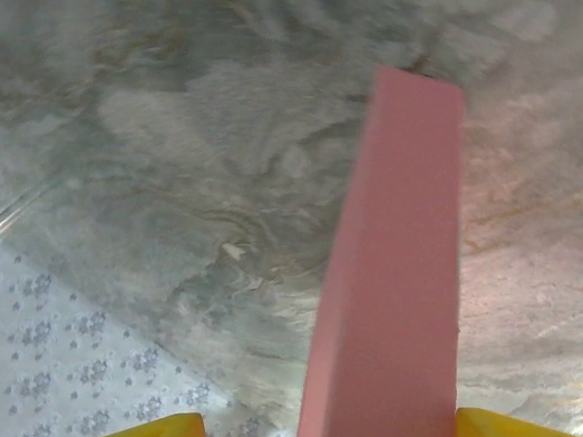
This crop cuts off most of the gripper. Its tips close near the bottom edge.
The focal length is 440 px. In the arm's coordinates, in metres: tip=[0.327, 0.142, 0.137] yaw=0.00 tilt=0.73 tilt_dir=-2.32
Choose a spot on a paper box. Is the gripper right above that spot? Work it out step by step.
Paper box: pixel (395, 300)
Spot straight below the gripper: (503, 123)
Offset right in the image ≈ 0.000 m
Offset up in the image ≈ 0.010 m, ignoring height (the point only appears below the landing spot because of the viewpoint)
Image right, in the arm's axes = (cos(yaw), sin(yaw)) = (cos(0.00), sin(0.00)) = (1.000, 0.000)
Image up, in the arm's axes = (-sin(yaw), cos(yaw)) = (0.000, 1.000)
Move = offset right × image right + offset up × image up = 0.000 × (1.000, 0.000) + 0.010 × (0.000, 1.000) = (0.000, 0.010) m
Target = tip + move = (0.327, 0.142) + (0.000, 0.010) = (0.327, 0.152) m
Length of the move = √(0.000² + 0.010²) = 0.010 m
Lined up (within 0.02 m)? 0.010 < 0.02, so yes
